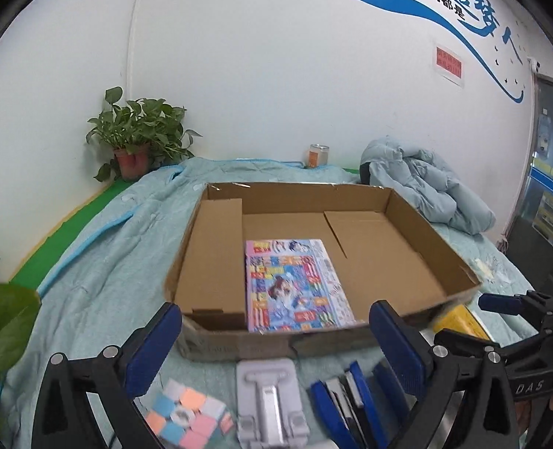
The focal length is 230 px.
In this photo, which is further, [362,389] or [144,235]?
[144,235]

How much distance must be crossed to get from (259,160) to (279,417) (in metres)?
0.857

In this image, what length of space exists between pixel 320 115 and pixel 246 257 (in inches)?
32.39

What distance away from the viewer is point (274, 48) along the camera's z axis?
74.6cm

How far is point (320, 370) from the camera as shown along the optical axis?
0.222 metres

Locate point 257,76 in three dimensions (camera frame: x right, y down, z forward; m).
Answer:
(-0.079, -0.624, 0.805)

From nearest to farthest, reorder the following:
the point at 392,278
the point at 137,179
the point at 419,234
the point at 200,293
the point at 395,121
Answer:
the point at 200,293 → the point at 392,278 → the point at 419,234 → the point at 137,179 → the point at 395,121

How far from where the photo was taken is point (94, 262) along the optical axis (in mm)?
303

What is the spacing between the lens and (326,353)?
0.764 ft

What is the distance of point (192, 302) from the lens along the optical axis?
8.69 inches

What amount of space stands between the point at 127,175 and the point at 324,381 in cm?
92.9

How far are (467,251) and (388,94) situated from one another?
82.4 centimetres

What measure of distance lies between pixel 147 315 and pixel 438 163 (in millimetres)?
854

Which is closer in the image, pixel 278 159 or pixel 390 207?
pixel 390 207

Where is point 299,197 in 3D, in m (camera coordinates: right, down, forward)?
(0.053, -0.062, 0.512)

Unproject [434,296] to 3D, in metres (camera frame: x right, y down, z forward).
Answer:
(0.276, 0.122, 0.310)

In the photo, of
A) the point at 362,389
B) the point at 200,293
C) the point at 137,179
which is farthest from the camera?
the point at 137,179

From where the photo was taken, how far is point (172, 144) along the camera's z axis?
2.664 ft

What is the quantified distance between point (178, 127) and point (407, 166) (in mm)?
859

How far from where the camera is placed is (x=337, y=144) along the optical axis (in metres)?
0.981

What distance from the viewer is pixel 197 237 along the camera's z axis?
1.059 ft

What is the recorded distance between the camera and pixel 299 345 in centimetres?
21.0
